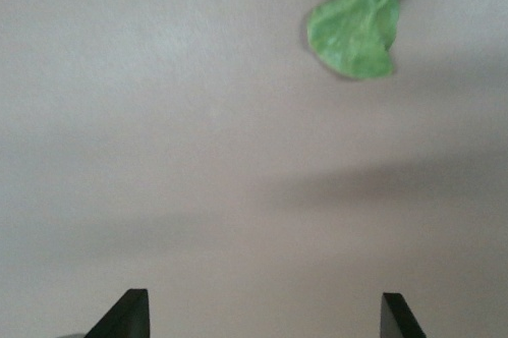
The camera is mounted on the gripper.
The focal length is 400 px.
Question: Distance between end-effector fingertips and the green lettuce leaf, in centimetres? No need to be exact. Answer in JSON.
Answer: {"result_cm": 22}

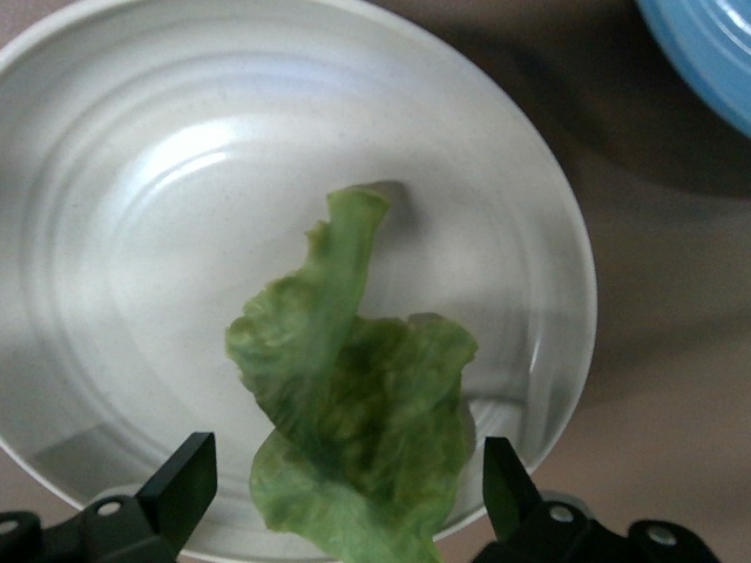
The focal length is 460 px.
Question: Distance between end-effector fingertips and the lettuce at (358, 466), in centimetres? No need to be exact. Answer in JSON.
Answer: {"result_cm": 3}

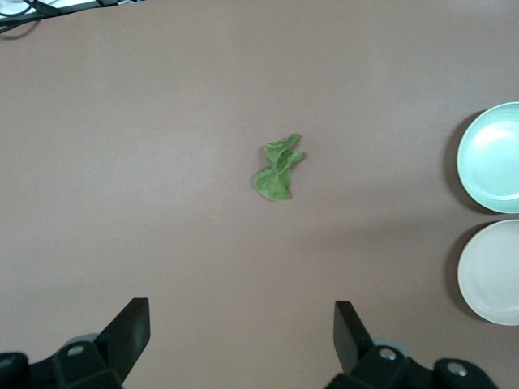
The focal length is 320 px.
Question: Distance between end-effector fingertips and the green lettuce leaf, in centimetres? No need to be exact. Answer in JSON.
Answer: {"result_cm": 43}

